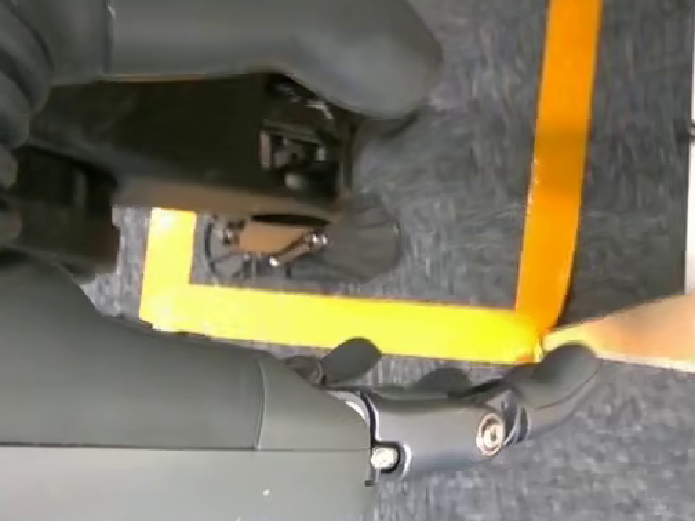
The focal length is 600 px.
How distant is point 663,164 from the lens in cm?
71.8

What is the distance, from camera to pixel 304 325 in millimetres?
802

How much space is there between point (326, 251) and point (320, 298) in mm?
63

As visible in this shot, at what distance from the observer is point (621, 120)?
0.74 meters

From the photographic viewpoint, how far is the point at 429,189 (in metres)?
0.79

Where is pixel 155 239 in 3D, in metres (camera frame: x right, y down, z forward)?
(-0.262, -0.029, 0.871)

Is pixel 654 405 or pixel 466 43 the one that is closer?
pixel 654 405

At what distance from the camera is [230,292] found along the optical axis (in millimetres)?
833

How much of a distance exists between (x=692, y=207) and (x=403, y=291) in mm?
384

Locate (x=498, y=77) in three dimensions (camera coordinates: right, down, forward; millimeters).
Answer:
(203, -244, 780)

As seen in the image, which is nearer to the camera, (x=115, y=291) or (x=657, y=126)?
(x=657, y=126)

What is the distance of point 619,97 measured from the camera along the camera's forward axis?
0.74 m

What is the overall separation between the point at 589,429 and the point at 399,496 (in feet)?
0.81

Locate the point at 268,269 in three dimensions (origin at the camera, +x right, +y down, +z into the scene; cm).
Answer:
(-10.4, 1.3, 83.0)

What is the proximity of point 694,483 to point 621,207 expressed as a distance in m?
0.35

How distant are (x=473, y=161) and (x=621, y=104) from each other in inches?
8.14

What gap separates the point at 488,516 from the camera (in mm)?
693

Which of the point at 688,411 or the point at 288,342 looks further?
the point at 288,342

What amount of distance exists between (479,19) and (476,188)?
231 mm

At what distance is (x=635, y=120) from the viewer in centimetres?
73.2

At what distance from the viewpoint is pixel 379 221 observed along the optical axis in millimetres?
796
